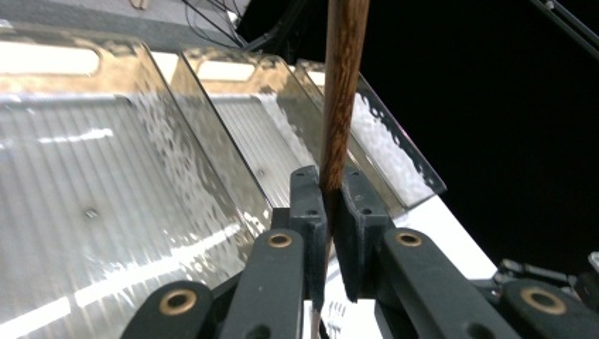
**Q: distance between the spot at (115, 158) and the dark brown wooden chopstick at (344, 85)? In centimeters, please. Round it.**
About 29 centimeters.

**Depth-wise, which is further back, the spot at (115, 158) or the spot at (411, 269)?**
The spot at (115, 158).

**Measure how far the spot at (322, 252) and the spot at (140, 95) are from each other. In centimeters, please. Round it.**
About 31 centimeters.

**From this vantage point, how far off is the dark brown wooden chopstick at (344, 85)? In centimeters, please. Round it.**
About 7 centimeters.

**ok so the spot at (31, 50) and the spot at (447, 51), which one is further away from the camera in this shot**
The spot at (447, 51).

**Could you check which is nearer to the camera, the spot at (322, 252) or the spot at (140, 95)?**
The spot at (322, 252).

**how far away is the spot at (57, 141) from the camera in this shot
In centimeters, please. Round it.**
About 27 centimeters.

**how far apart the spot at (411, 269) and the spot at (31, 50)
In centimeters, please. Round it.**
About 32 centimeters.

